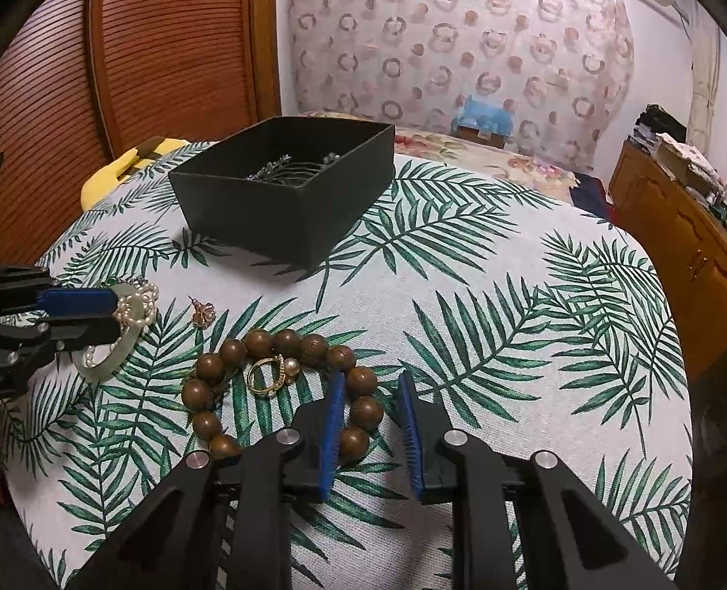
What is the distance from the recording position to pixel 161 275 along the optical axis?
0.599 ft

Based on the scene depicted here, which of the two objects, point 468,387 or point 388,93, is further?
point 388,93

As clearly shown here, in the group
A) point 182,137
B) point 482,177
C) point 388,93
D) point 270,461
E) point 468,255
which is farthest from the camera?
point 388,93

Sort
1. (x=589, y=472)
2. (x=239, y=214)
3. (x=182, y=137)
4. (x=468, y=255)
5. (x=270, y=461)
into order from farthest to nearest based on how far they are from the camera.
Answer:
(x=182, y=137) → (x=468, y=255) → (x=239, y=214) → (x=589, y=472) → (x=270, y=461)

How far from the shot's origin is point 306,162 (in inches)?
10.38

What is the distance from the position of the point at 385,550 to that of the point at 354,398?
0.07 metres

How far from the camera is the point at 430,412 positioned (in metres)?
0.09

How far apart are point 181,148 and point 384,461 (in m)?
0.53

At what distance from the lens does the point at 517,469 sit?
0.207 feet

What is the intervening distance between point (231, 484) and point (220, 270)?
151 mm

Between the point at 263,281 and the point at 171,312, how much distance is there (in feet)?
0.21

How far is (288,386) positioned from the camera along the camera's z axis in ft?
0.43

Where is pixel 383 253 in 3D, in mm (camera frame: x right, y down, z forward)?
(13, -26, 189)

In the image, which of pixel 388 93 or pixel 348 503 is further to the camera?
pixel 388 93

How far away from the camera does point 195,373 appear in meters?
0.13

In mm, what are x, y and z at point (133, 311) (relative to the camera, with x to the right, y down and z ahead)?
(-141, 8, 143)

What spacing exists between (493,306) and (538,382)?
0.169ft

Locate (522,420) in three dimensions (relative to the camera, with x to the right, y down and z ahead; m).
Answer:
(0.073, 0.057, 0.114)

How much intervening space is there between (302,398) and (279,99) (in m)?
2.43

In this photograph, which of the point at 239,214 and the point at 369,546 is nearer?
the point at 369,546

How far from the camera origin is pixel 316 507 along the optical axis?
0.09 meters

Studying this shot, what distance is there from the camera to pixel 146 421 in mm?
112

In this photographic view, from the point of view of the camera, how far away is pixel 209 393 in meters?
0.12
